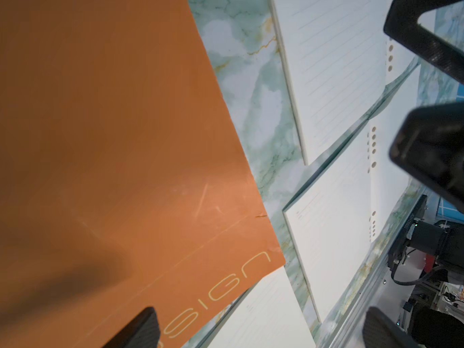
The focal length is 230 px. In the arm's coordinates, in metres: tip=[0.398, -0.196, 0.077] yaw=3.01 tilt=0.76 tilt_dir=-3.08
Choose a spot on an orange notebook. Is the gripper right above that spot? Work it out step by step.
Orange notebook: pixel (93, 206)
Spot straight below the gripper: (187, 256)
Gap right in the image: about -0.039 m
Gap up in the image: about 0.042 m
Image right, in the arm's axes = (cos(yaw), sin(yaw)) = (cos(3.01), sin(3.01)) = (-0.991, 0.131)
Image up, in the arm's axes = (-sin(yaw), cos(yaw)) = (-0.131, -0.991)
Move = gap right * image right + gap up * image up = -0.039 * (-0.991, 0.131) + 0.042 * (-0.131, -0.991) = (0.033, -0.047) m
New position = tip + move = (0.398, -0.196) + (0.033, -0.047) = (0.431, -0.243) m
Length of the move = sqrt(0.033^2 + (-0.047)^2) = 0.057 m
Lined up (within 0.02 m)? 0.057 >= 0.02, so no
